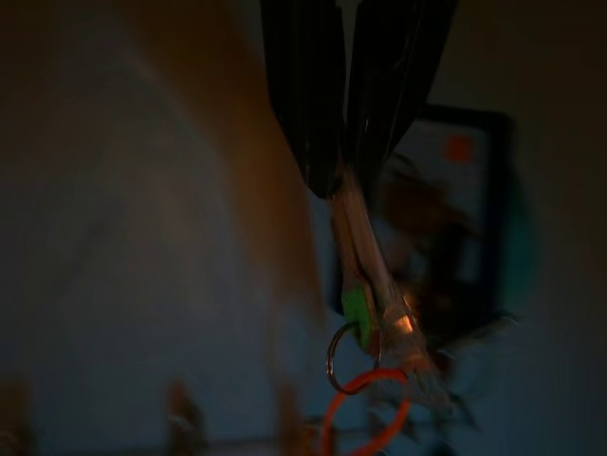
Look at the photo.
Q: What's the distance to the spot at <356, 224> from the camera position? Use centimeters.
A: Approx. 9.6 cm
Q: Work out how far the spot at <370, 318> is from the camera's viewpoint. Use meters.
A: Approx. 0.096 m
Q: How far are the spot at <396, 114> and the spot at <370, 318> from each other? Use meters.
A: Approx. 0.050 m
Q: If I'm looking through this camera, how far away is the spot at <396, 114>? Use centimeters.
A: Approx. 7.8 cm
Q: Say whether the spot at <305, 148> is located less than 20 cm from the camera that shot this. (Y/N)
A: Y
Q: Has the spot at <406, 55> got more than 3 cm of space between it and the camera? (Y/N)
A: Y
